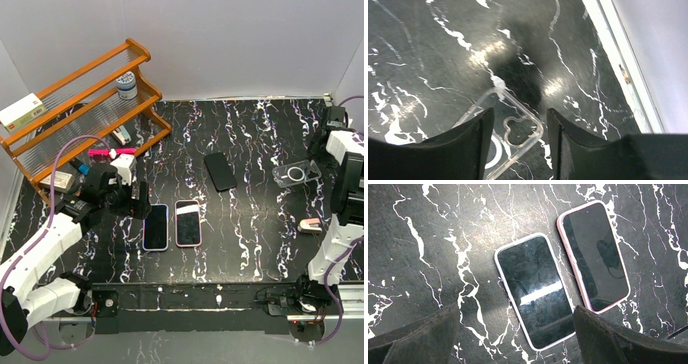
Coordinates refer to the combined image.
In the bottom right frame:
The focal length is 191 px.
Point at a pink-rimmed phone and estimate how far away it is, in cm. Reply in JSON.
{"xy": [595, 257], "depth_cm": 26.6}
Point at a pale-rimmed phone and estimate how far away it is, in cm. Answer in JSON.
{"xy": [536, 290], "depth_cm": 25.5}
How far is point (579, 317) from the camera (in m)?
0.134
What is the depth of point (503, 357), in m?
0.262
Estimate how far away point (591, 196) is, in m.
0.268
